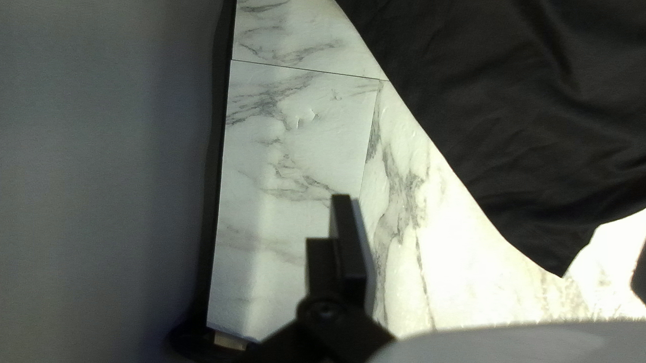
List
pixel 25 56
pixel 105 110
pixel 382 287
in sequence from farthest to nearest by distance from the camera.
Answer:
pixel 382 287, pixel 105 110, pixel 25 56

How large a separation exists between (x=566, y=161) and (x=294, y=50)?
0.263 meters

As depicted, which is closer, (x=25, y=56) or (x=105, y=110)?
(x=25, y=56)

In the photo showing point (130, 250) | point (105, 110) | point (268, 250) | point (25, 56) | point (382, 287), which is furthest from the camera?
point (268, 250)

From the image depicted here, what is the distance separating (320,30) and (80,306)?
1.086 feet

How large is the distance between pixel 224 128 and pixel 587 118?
335 mm

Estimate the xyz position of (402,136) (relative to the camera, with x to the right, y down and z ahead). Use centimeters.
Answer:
(7.3, -4.1, 48.3)

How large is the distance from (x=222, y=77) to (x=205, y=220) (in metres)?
0.158

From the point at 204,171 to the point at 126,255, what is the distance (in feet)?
0.438

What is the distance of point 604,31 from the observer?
1.382 feet

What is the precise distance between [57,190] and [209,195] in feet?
0.645

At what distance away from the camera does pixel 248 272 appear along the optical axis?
560 mm

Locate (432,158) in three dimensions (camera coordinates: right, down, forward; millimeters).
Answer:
(99, -21, 478)

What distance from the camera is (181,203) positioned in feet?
1.765

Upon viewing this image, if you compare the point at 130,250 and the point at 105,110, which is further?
the point at 130,250

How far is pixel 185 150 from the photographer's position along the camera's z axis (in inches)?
20.68

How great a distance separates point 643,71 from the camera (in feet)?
1.364

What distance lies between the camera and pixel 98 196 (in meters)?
0.421

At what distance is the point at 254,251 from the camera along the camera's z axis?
55.3cm

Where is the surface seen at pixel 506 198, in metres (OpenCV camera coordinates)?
(0.160, 0.015, 0.459)

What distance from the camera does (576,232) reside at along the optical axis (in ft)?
1.457

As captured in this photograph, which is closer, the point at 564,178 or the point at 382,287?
the point at 564,178

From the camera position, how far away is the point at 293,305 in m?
0.549
